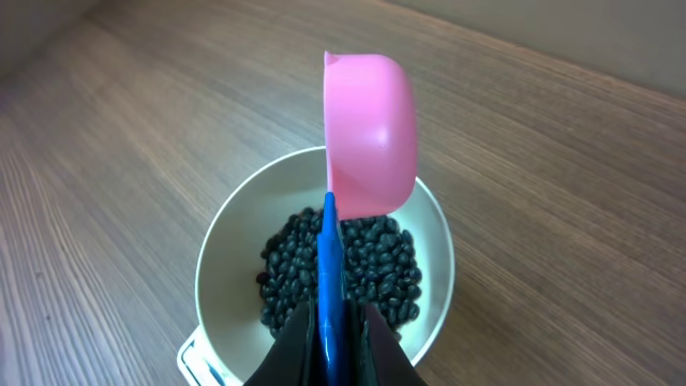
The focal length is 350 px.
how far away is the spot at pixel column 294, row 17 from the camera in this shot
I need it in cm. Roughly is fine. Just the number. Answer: 51
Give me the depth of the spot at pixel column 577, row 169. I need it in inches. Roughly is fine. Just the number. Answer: 12
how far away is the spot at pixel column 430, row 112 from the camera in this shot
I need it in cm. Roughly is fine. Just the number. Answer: 37
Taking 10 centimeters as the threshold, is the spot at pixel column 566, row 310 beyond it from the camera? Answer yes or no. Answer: Yes
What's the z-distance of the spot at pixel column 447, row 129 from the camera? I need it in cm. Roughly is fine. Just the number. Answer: 36
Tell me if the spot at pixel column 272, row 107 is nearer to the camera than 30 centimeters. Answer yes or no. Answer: No
